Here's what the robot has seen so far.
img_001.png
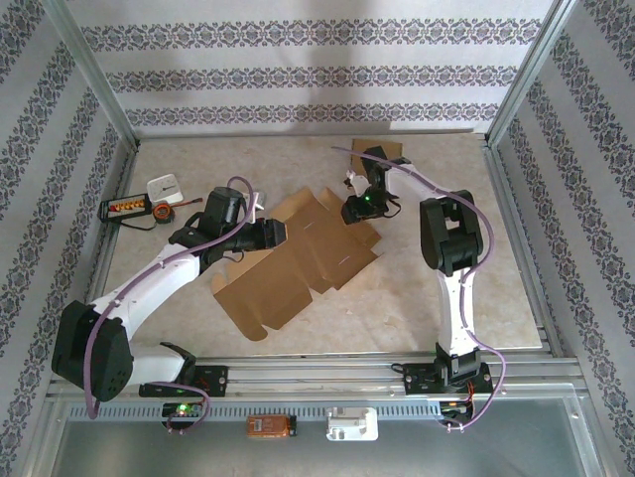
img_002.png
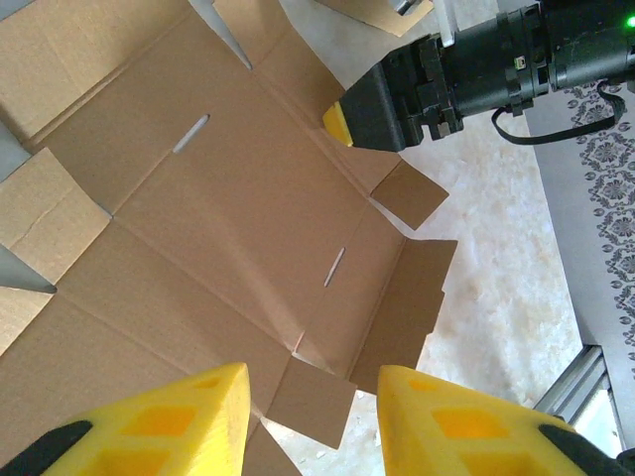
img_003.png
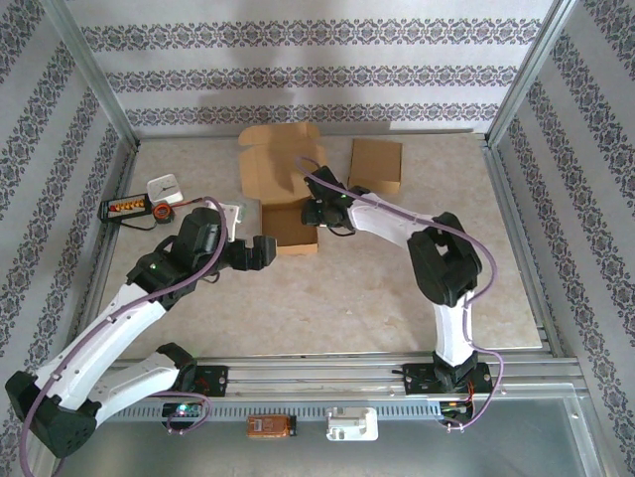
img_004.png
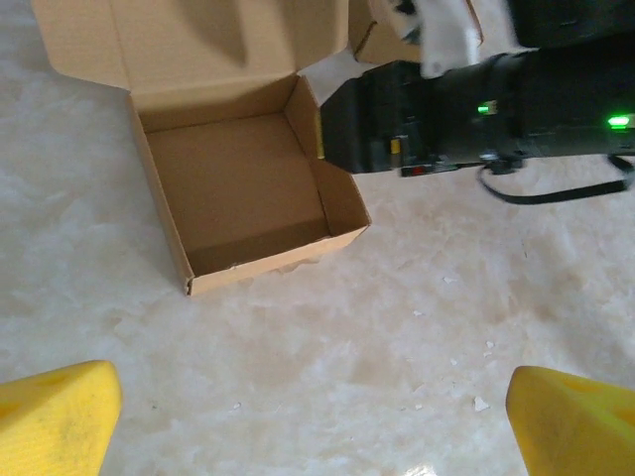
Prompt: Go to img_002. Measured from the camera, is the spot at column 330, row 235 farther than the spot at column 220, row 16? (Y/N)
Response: Y

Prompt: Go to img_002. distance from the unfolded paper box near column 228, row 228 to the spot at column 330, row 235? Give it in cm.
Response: 9.0 cm

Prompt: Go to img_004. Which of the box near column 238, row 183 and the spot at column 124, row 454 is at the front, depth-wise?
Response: the spot at column 124, row 454

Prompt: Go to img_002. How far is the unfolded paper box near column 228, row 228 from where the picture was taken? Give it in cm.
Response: 26.3 cm

